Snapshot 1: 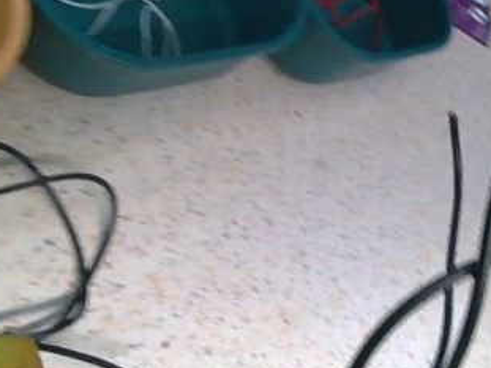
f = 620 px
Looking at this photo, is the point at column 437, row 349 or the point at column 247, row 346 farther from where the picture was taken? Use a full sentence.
Depth comparison of the point at column 437, row 349 and the point at column 247, row 346: the farther is the point at column 437, row 349.
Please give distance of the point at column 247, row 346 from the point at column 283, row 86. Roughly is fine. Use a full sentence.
Going straight from the point at column 247, row 346 to the point at column 283, row 86 covers 18 centimeters.
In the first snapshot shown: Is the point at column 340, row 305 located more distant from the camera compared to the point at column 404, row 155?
no
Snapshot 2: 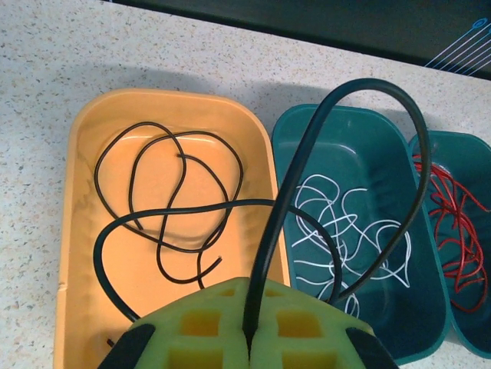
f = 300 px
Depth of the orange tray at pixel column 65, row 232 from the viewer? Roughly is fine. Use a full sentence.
The camera is separated from the orange tray at pixel column 65, row 232 by 20 centimeters.
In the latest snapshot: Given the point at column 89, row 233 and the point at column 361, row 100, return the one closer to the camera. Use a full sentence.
Looking at the point at column 89, row 233 and the point at column 361, row 100, the camera sits closer to the point at column 89, row 233.
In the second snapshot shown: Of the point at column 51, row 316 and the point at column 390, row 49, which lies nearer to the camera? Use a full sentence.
Between the point at column 390, row 49 and the point at column 51, row 316, the nearer to the camera turns out to be the point at column 51, row 316.
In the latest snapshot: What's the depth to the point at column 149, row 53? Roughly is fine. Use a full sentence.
From the look of it, the point at column 149, row 53 is 34 centimeters from the camera.
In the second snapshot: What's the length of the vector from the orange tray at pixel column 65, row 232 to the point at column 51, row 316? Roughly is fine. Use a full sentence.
The 3D distance between the orange tray at pixel column 65, row 232 and the point at column 51, row 316 comes to 9 centimeters.
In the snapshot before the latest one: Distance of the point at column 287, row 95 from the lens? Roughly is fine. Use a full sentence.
The point at column 287, row 95 is at a depth of 42 centimeters.
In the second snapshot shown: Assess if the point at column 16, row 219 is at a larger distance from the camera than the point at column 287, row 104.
no
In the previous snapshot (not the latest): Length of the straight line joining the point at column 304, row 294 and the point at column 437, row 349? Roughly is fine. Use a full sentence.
The point at column 304, row 294 and the point at column 437, row 349 are 12 centimeters apart.
